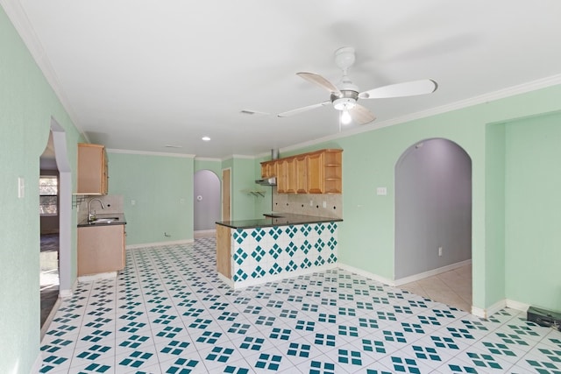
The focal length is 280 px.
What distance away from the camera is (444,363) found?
7.32 feet

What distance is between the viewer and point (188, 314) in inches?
122

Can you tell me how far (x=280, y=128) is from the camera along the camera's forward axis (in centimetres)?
449

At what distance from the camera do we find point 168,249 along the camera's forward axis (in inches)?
257

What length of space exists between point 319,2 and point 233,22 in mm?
533

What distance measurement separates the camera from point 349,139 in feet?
15.6

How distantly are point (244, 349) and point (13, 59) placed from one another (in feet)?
8.49

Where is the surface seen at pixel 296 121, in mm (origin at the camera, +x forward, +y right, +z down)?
(4066, 234, -950)

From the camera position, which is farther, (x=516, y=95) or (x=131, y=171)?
(x=131, y=171)

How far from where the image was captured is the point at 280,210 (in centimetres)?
683

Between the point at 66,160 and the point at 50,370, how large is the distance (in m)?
2.28

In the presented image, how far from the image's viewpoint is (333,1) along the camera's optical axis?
1510 mm

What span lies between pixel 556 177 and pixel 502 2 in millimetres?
2426

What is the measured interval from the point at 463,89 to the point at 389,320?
2.49 m

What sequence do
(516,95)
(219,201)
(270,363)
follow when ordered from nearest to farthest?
(270,363)
(516,95)
(219,201)

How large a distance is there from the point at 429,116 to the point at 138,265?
5281 millimetres

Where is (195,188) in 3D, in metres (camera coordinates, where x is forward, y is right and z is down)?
(9.22, -2.80, 0.06)

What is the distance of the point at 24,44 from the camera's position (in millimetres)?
1802

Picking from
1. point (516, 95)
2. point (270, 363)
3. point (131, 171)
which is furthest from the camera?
point (131, 171)

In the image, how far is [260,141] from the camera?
5648mm

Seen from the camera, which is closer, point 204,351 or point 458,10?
point 458,10

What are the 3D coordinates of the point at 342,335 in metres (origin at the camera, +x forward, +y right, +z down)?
(2.64, 0.58, 1.40)

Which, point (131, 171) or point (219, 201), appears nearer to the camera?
point (131, 171)
